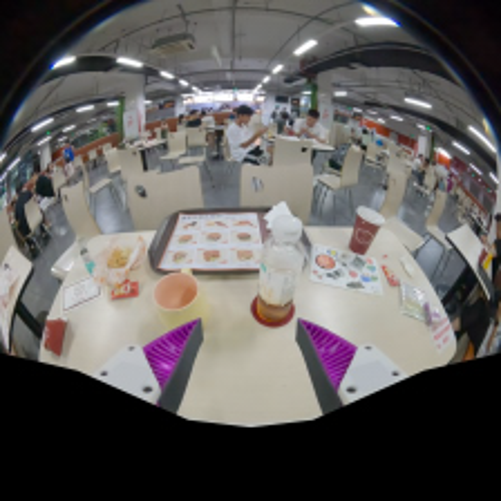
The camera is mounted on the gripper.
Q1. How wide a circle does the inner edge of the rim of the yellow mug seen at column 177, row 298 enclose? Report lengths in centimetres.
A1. roughly 8.3cm

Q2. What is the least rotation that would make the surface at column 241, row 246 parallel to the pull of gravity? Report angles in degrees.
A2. roughly 89 deg

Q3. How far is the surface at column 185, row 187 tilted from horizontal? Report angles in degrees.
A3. roughly 76 deg

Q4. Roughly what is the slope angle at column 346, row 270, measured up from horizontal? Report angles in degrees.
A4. roughly 1 deg

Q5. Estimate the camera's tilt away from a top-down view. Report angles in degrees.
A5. roughly 50 deg

